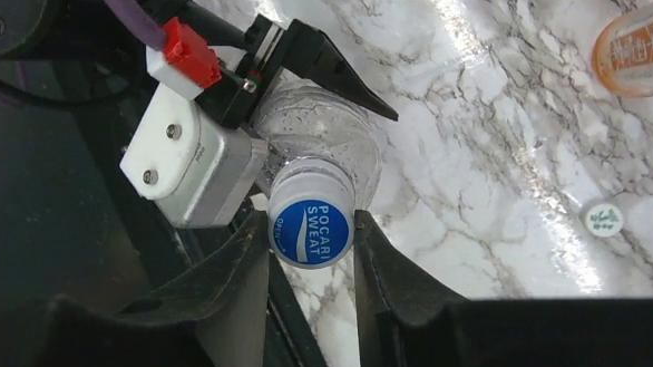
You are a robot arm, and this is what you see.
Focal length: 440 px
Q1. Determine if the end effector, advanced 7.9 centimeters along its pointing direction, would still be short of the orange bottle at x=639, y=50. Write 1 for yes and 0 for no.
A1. 1

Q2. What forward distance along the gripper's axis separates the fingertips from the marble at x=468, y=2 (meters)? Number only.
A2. 0.270

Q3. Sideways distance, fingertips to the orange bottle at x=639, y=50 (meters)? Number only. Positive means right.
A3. +0.194

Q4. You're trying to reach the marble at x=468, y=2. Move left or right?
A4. right

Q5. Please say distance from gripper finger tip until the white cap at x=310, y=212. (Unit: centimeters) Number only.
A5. 1.0

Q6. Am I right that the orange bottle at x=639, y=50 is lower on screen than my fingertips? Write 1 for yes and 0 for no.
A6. 0

